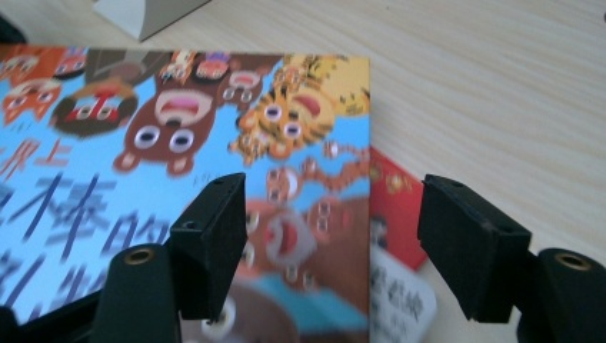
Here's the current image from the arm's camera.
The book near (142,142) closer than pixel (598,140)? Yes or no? Yes
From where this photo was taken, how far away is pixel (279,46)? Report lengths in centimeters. Around 24.1cm
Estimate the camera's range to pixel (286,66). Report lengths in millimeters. Around 175mm
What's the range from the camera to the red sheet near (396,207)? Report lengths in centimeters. Around 15.2cm
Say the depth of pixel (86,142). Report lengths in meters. Around 0.152m
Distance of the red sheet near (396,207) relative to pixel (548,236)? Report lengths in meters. Around 0.076m
